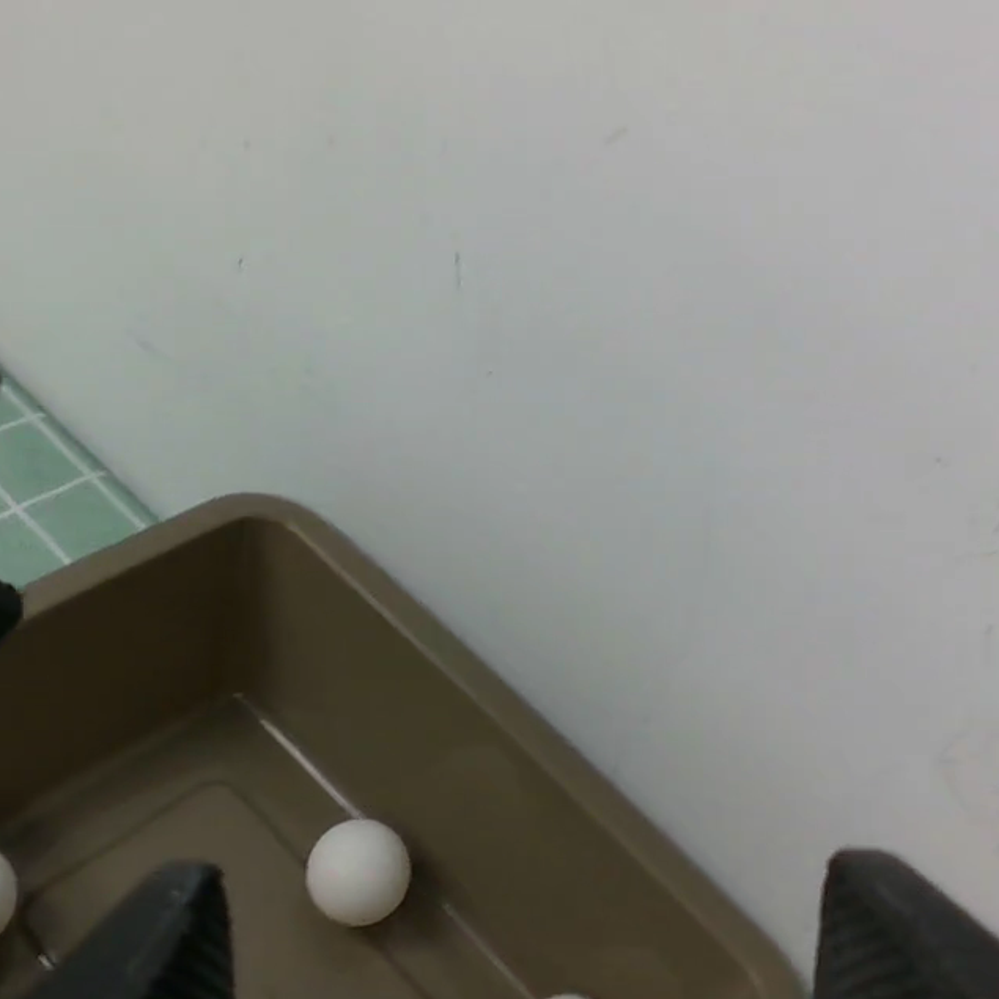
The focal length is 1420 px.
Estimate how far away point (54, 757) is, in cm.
63.6
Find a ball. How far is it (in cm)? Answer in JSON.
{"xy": [357, 867], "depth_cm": 58.2}
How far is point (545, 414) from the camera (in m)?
0.557
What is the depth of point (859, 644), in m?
0.508
